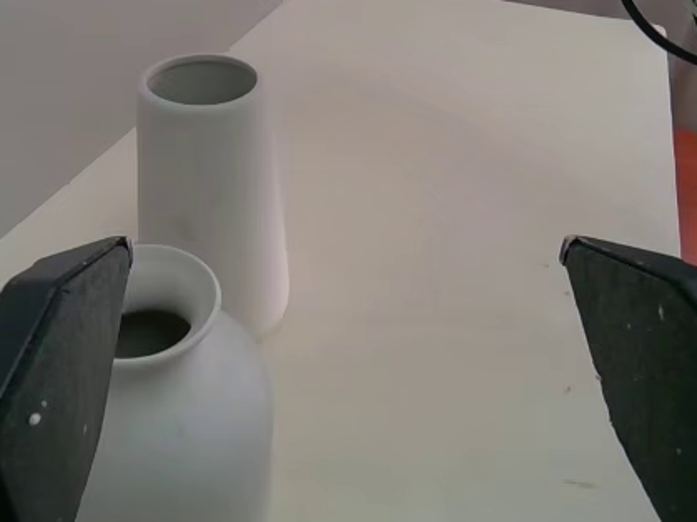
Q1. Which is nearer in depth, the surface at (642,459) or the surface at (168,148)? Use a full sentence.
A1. Weighing the surface at (642,459) against the surface at (168,148) for camera distance, the nearer is the surface at (642,459).

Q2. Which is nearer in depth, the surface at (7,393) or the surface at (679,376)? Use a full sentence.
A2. Weighing the surface at (7,393) against the surface at (679,376) for camera distance, the nearer is the surface at (7,393).

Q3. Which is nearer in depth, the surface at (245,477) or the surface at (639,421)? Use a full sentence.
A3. Weighing the surface at (245,477) against the surface at (639,421) for camera distance, the nearer is the surface at (639,421).

